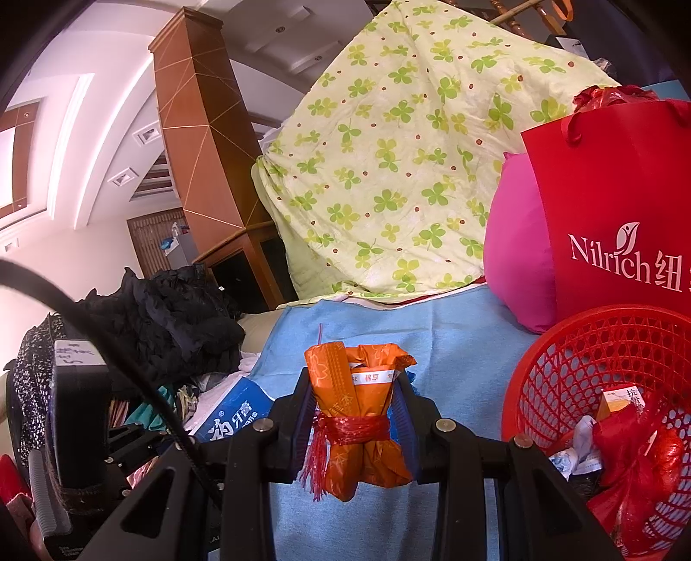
Weighing the surface at (176, 377) against the surface at (342, 223) for camera distance, the nearer is the surface at (176, 377).
The surface at (374, 150) is at a depth of 92.4 centimeters.
From where the picture was taken, the surface at (278, 303) is about 114.4 centimeters away.
The picture puts the surface at (210, 296) at a depth of 101.0 centimeters.
Of the surface at (148, 219) and the surface at (387, 517), the one farther from the camera is the surface at (148, 219).
